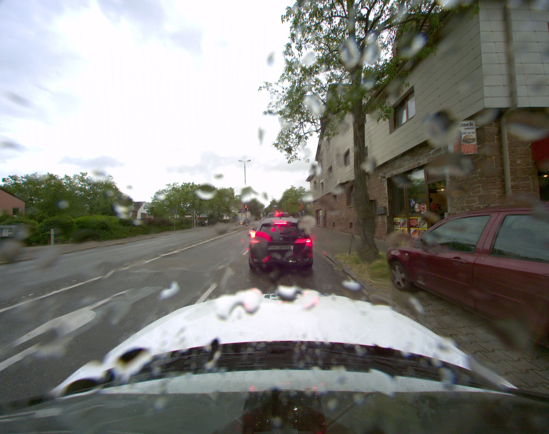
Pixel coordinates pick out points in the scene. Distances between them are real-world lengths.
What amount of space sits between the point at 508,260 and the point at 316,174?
22123mm

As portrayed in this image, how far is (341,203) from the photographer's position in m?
16.1

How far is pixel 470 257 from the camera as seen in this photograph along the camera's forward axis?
246 centimetres

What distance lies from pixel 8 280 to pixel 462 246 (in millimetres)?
10159

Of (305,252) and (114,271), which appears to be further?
(114,271)

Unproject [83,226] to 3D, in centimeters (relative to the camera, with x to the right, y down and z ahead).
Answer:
(-1568, 88, 1657)

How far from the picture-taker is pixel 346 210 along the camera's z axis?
1528cm

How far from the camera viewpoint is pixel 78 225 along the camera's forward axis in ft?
53.9

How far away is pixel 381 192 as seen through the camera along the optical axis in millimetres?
10256

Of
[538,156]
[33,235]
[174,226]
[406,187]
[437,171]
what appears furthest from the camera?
[174,226]

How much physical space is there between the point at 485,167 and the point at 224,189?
192 ft

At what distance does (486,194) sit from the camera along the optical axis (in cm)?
527

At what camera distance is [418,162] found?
763 centimetres

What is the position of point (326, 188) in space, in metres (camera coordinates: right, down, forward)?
(4.59, -2.63, 19.69)

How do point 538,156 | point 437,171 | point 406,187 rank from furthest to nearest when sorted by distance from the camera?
point 406,187, point 437,171, point 538,156

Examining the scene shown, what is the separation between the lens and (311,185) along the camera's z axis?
26522 mm

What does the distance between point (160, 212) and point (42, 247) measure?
3817 cm

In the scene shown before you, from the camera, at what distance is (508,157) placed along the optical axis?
5.29m

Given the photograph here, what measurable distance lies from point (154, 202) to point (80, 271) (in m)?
53.3

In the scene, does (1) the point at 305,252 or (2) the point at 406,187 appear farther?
(2) the point at 406,187

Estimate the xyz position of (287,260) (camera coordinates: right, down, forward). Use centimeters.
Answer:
(24, 114, 534)

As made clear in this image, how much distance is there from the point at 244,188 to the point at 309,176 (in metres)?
11.3

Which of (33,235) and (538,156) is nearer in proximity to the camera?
(538,156)
